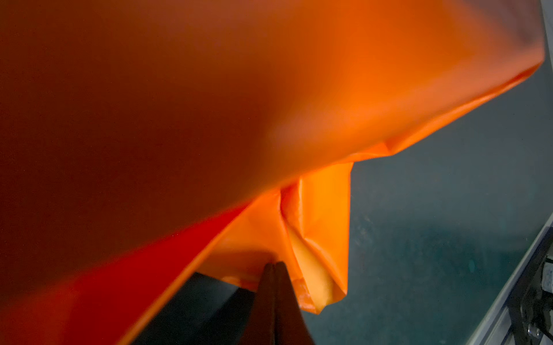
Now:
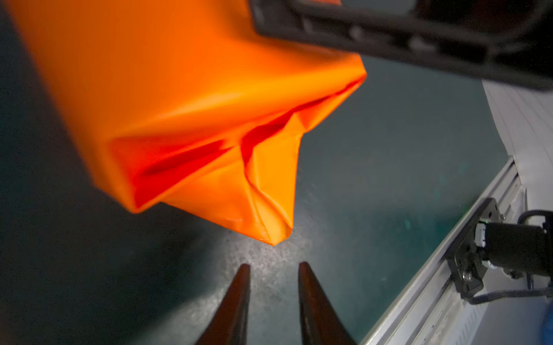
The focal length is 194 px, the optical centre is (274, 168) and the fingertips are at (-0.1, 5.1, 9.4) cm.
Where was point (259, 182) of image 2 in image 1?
[302, 224]
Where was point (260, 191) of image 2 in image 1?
[303, 237]
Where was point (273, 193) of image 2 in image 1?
[321, 238]
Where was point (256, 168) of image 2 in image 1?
[301, 204]
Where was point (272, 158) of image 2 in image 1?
[321, 189]
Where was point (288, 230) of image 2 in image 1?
[335, 291]
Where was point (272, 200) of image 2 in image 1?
[316, 249]
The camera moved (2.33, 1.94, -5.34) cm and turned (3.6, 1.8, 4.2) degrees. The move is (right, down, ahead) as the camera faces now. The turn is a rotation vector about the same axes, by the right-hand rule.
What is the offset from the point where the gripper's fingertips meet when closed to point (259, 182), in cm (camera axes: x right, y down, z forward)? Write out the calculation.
In image 1: (302, 224)
Lens distortion: small
Corrected for the turn = (302, 224) rotated by (-3.6, -1.8, -4.2) degrees = (301, 235)
Parallax in y = 235 − 182 = 53 px
Pixels from centre = 235 − 168 = 67 px
Depth = (focal length × move down − pixels from centre × move ahead) ÷ parallax = (194 × 1.94 − 67 × (-5.34)) ÷ 53 = (376.36 − (-357.78)) ÷ 53 = 734.14 ÷ 53 = 13.9 cm
Right of the camera = (x − centre x) × depth ÷ focal length = (259 − 274) × 13.9 ÷ 194 = -1.1 cm
Down from the camera = (y − centre y) × depth ÷ focal length = (182 − 168) × 13.9 ÷ 194 = 1.0 cm
Offset = (right, down, depth) − fingertips = (-1.1, 1.0, 13.9) − (-0.1, 5.1, 9.4) = (-1.0, -4.1, 4.5) cm
Is that point where the fingertips would close? no
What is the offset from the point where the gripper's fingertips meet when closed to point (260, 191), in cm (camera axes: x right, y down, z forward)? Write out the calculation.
In image 1: (303, 237)
Lens distortion: small
Corrected for the turn = (303, 237) rotated by (-3.6, -1.8, -4.2) degrees = (303, 249)
Parallax in y = 249 − 191 = 58 px
Pixels from centre = 249 − 168 = 81 px
Depth = (focal length × move down − pixels from centre × move ahead) ÷ parallax = (194 × 1.94 − 81 × (-5.34)) ÷ 58 = (376.36 − (-432.54)) ÷ 58 = 808.9 ÷ 58 = 13.9 cm
Right of the camera = (x − centre x) × depth ÷ focal length = (260 − 274) × 13.9 ÷ 194 = -1.0 cm
Down from the camera = (y − centre y) × depth ÷ focal length = (191 − 168) × 13.9 ÷ 194 = 1.6 cm
Offset = (right, down, depth) − fingertips = (-1.0, 1.6, 13.9) − (-0.1, 5.1, 9.4) = (-0.9, -3.5, 4.5) cm
Is that point where the fingertips would close? no
